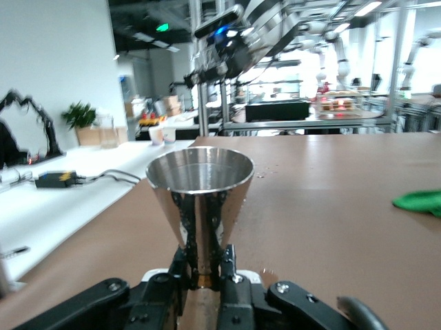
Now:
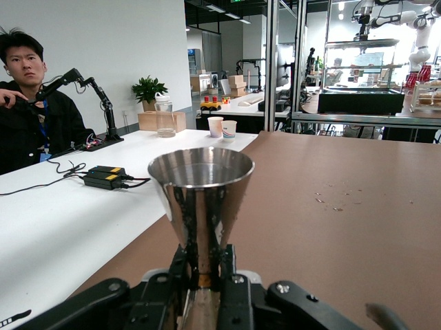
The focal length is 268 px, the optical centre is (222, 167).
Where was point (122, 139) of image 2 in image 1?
[64, 153]
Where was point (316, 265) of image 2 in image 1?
[245, 205]
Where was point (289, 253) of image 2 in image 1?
hidden
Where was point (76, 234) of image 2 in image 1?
[41, 218]
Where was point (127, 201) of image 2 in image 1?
[83, 194]
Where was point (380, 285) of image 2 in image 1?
[287, 208]
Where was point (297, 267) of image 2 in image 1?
hidden
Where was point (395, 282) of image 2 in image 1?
[297, 205]
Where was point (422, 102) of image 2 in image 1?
[324, 109]
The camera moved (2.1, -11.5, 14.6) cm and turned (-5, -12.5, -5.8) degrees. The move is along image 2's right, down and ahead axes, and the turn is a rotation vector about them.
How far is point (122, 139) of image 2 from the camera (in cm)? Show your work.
In image 1: (64, 153)
Lens distortion: small
Corrected for the turn = (64, 153) rotated by (5, 12.5, 5.8) degrees = (137, 120)
Parallax in y = 120 − 139 = -19 px
Pixels from centre = 120 − 167 = -47 px
Depth = (focal length × move down − pixels from centre × move ahead) / parallax = (268 × (-11.5) − (-47) × 14.6) / (-19) = (-3082 − (-686.2)) / (-19) = -2395.8 / (-19) = 126.1 cm
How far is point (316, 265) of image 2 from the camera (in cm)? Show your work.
In image 1: (245, 205)
Lens distortion: small
Corrected for the turn = (245, 205) rotated by (5, 12.5, 5.8) degrees = (302, 188)
Parallax in y = 188 − 265 = -77 px
Pixels from centre = 188 − 167 = 21 px
Depth = (focal length × move down − pixels from centre × move ahead) / parallax = (268 × (-11.5) − 21 × 14.6) / (-77) = (-3082 − 306.6) / (-77) = -3388.6 / (-77) = 44.0 cm
